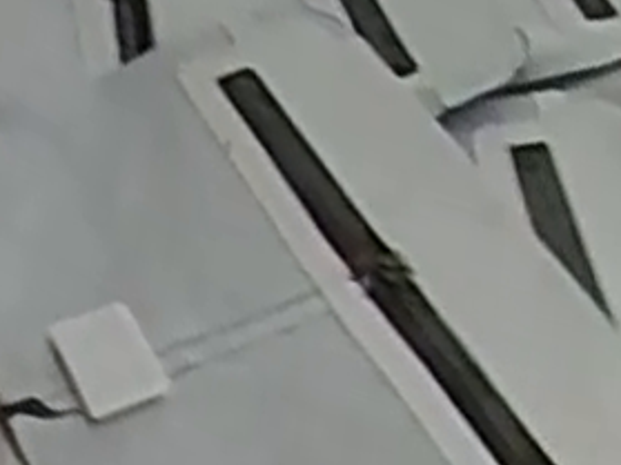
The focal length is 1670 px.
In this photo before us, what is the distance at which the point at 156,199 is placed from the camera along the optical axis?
0.429 meters

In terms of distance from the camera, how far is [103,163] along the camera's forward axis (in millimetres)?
440

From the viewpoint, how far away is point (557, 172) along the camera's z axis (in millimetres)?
429

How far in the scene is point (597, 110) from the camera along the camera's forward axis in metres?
0.443

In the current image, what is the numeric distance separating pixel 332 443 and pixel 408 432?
0.017 metres

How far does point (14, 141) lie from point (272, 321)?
0.097 meters

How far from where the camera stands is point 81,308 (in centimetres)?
39.9

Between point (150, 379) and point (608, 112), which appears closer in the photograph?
point (150, 379)

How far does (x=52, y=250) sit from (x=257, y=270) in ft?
0.166

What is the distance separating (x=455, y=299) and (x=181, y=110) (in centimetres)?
10.2

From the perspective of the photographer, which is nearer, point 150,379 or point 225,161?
point 150,379

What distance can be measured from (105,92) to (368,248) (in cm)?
9.5

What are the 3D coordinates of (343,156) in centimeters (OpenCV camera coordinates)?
(0.9, -1.9, 42.9)

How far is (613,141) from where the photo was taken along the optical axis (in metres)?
0.434

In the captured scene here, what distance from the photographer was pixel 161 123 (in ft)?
1.467

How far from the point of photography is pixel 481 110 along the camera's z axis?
44.5 centimetres

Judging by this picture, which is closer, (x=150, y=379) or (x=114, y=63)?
(x=150, y=379)

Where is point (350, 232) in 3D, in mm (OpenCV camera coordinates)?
(10, 0, 412)

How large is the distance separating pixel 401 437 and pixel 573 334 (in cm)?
4.8

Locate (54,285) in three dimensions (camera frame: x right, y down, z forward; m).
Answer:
(-0.061, 0.013, 0.405)

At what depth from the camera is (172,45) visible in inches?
18.34
